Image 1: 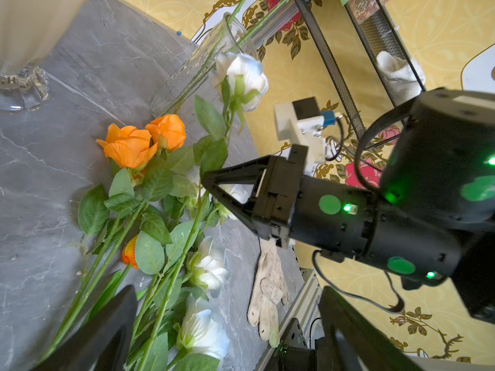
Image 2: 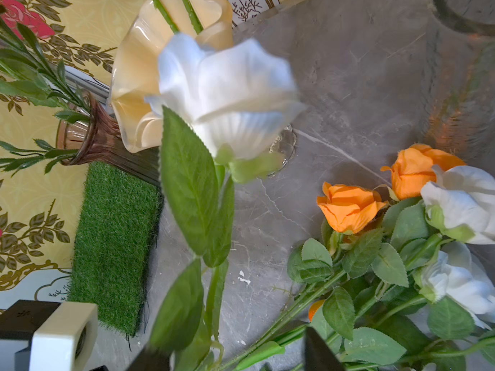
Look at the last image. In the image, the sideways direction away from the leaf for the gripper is left.
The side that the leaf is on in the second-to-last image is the left.
